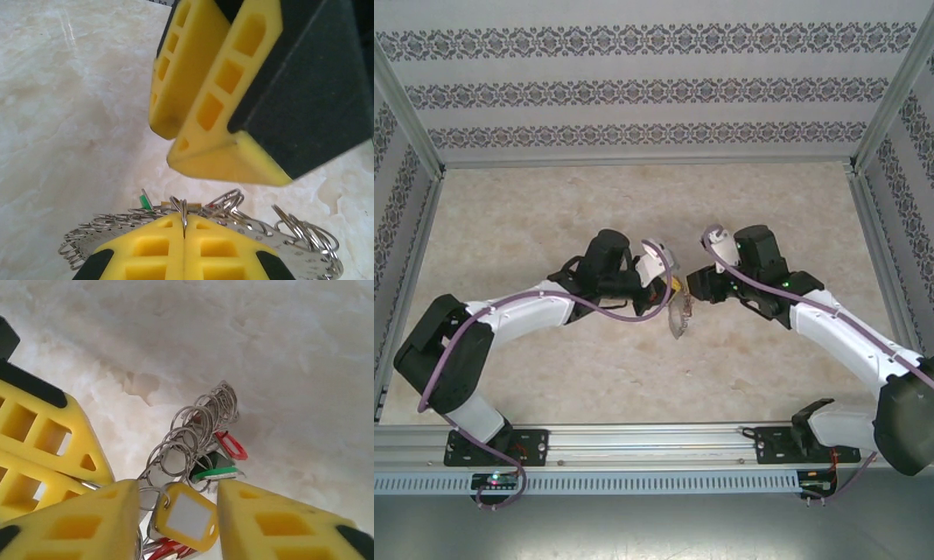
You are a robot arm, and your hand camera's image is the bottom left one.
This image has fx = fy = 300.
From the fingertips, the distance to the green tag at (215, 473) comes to 2 inches.
